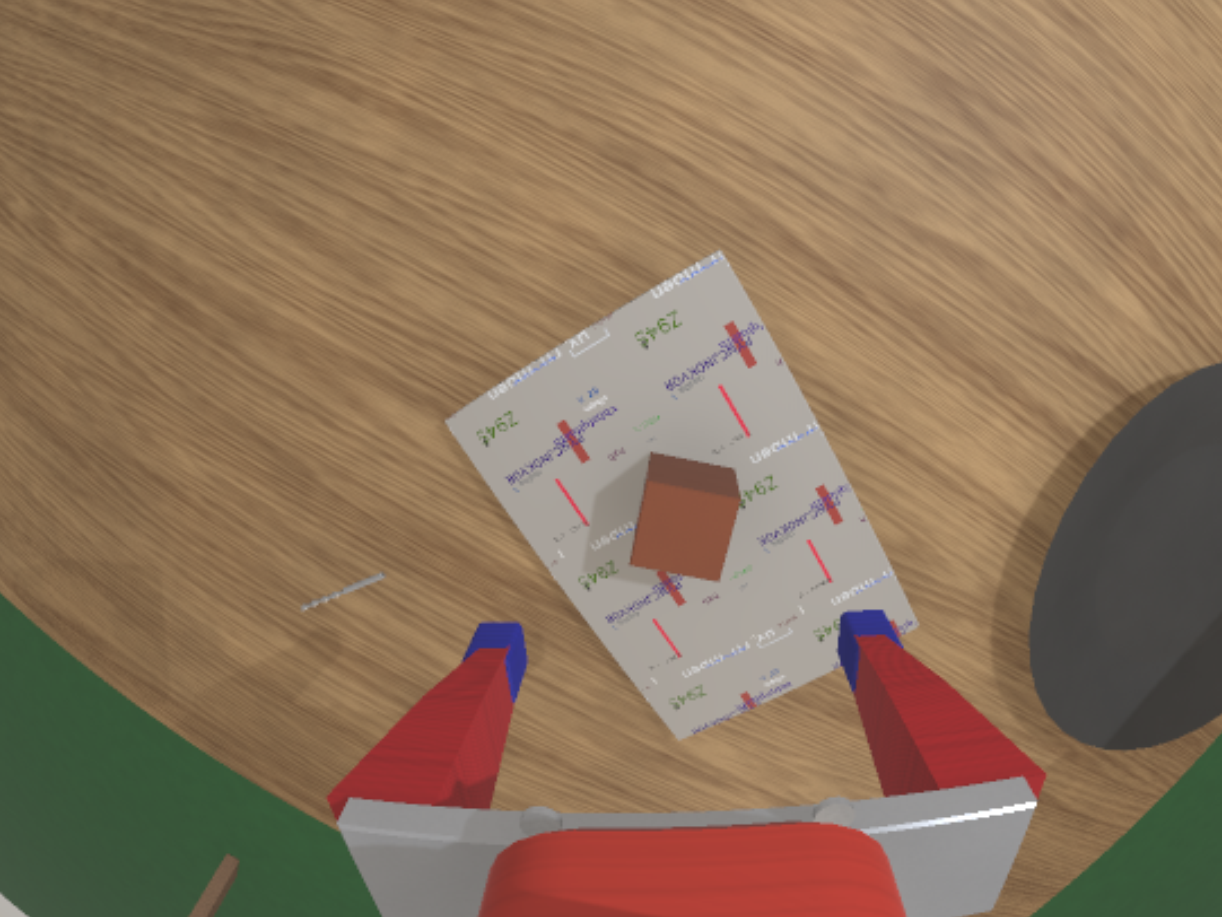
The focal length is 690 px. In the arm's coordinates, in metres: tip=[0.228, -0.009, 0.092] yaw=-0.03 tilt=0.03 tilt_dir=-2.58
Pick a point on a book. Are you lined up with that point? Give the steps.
Book: at (701, 407)
Going straight down, the gripper lands at: (683, 443)
Gap right in the image ≈ 0.007 m
Gap up in the image ≈ 0.014 m
Image right, in the arm's axes = (cos(yaw), sin(yaw)) = (cos(-0.03), sin(-0.03)) = (1.000, -0.030)
Image up, in the arm's axes = (-sin(yaw), cos(yaw)) = (0.030, 1.000)
Move = gap right × image right + gap up × image up = 0.007 × (1.000, -0.030) + 0.014 × (0.030, 1.000) = (0.007, 0.014) m
Target = tip + move = (0.228, -0.009) + (0.007, 0.014) = (0.235, 0.005) m
Distance to move = √(0.007² + 0.014²) = 0.016 m
Lined up (within 0.02 m)? 0.016 < 0.02, so yes
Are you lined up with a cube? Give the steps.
Cube: at (685, 518)
Going straight down, the gripper lands at: (683, 443)
Gap right in the image ≈ 0.000 m
Gap up in the image ≈ -0.017 m
Image right, in the arm's axes = (cos(yaw), sin(yaw)) = (cos(-0.03), sin(-0.03)) = (1.000, -0.030)
Image up, in the arm's axes = (-sin(yaw), cos(yaw)) = (0.030, 1.000)
Move = gap right × image right + gap up × image up = 0.000 × (1.000, -0.030) + (-0.017) × (0.030, 1.000) = (-0.001, -0.017) m
Target = tip + move = (0.228, -0.009) + (-0.001, -0.017) = (0.227, -0.026) m
Distance to move = √((-0.001)² + (-0.017)²) = 0.017 m
Lined up (within 0.02 m)? 0.017 < 0.02, so yes
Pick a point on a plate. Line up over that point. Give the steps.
Plate: at (1186, 556)
Going straight down, the gripper lands at: (683, 443)
Gap right in the image ≈ 0.260 m
Gap up in the image ≈ -0.065 m
Image right, in the arm's axes = (cos(yaw), sin(yaw)) = (cos(-0.03), sin(-0.03)) = (1.000, -0.030)
Image up, in the arm's axes = (-sin(yaw), cos(yaw)) = (0.030, 1.000)
Move = gap right × image right + gap up × image up = 0.260 × (1.000, -0.030) + (-0.065) × (0.030, 1.000) = (0.258, -0.073) m
Target = tip + move = (0.228, -0.009) + (0.258, -0.073) = (0.486, -0.082) m
Distance to move = √(0.258² + (-0.073)²) = 0.268 m
Lined up already (within 0.02 m)? 0.268 ≥ 0.02, so no
